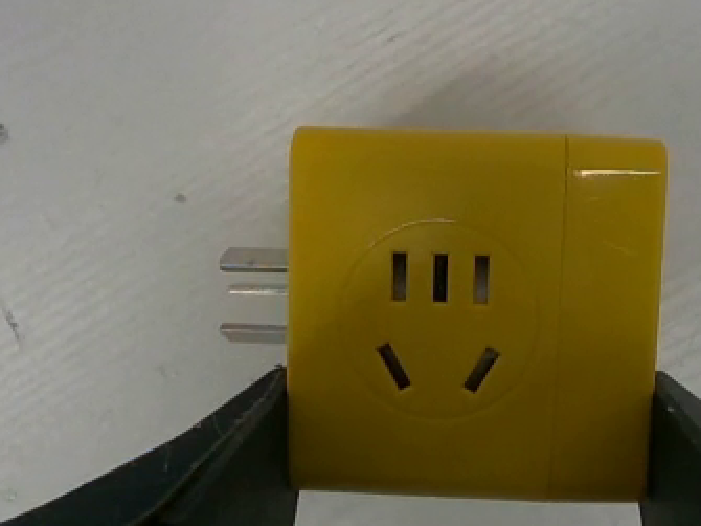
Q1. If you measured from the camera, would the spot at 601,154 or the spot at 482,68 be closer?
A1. That would be the spot at 601,154.

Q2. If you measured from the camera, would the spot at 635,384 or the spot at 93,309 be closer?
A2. That would be the spot at 635,384.

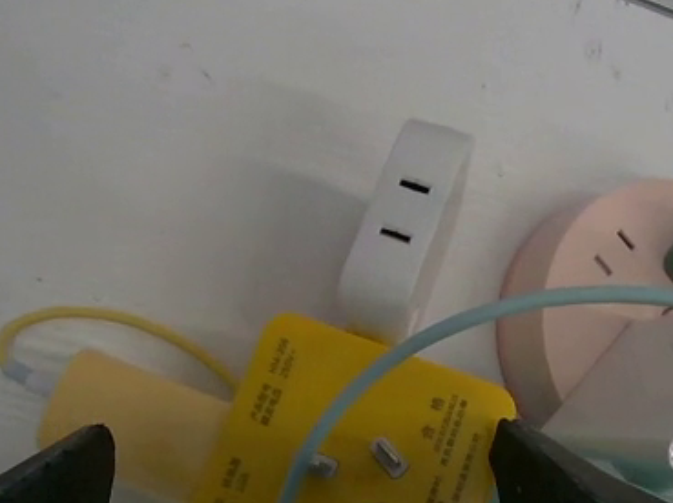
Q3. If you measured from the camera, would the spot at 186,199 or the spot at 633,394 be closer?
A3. That would be the spot at 633,394.

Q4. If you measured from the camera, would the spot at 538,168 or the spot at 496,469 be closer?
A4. That would be the spot at 496,469.

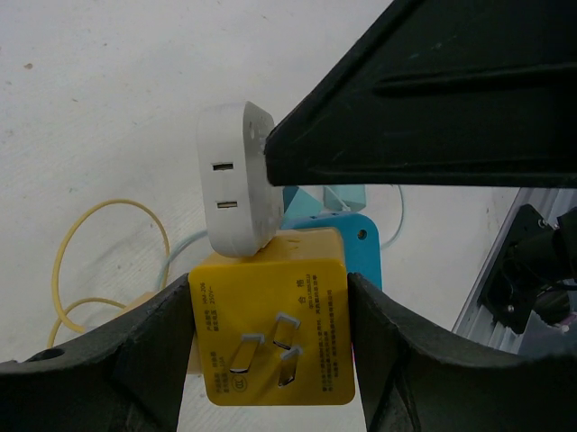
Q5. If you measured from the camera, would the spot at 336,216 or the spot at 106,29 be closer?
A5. That would be the spot at 336,216.

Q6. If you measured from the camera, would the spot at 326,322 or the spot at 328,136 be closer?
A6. That would be the spot at 328,136.

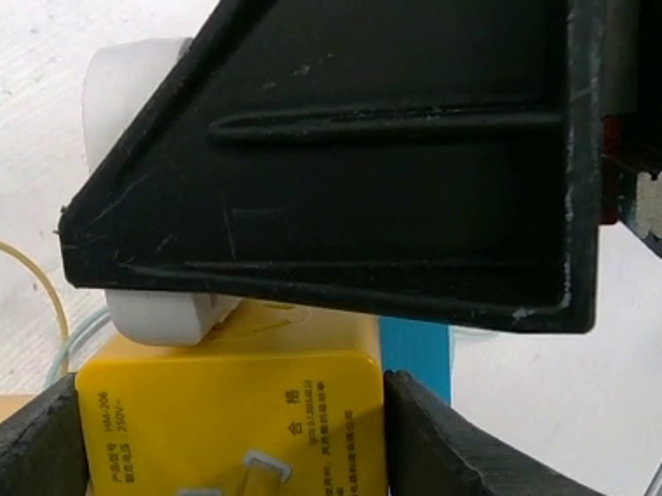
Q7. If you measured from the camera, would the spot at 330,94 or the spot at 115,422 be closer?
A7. That would be the spot at 330,94.

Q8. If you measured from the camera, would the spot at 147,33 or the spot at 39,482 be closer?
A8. That would be the spot at 39,482.

